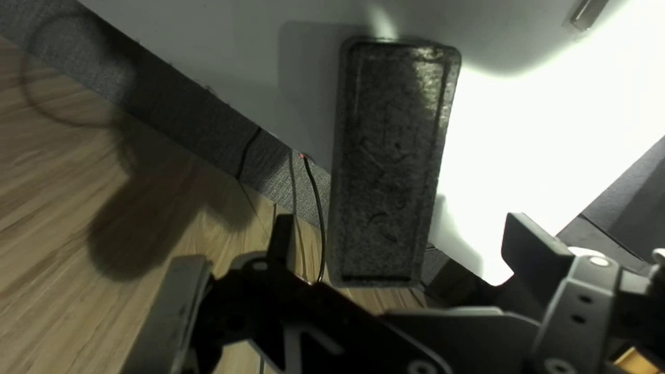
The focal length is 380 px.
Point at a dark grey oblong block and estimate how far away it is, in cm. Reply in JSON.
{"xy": [398, 74], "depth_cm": 16.0}
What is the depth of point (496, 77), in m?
0.195
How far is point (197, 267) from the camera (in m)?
0.109
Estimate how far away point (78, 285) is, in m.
0.509
